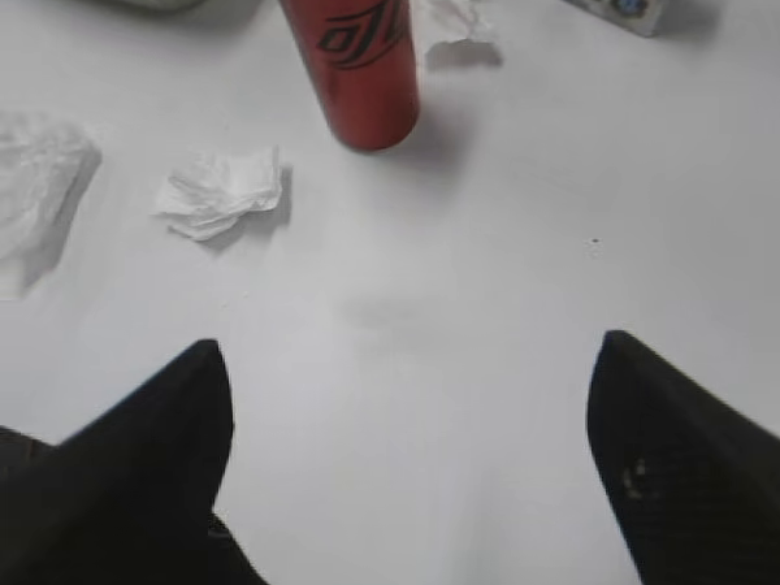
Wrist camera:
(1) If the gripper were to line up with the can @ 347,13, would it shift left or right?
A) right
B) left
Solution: B) left
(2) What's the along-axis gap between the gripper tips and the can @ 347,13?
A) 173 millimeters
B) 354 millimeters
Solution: A) 173 millimeters
